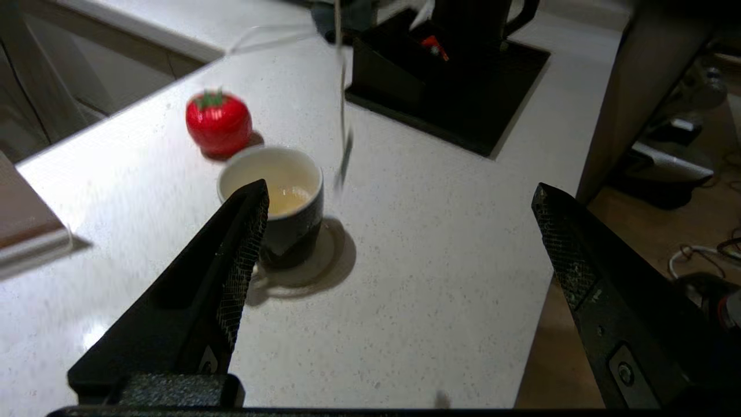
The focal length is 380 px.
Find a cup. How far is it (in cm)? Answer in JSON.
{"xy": [293, 222], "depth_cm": 32.1}
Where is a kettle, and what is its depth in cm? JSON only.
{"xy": [471, 26], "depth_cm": 62.3}
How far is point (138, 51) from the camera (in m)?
0.83
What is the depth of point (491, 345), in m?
0.34
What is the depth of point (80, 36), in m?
0.91
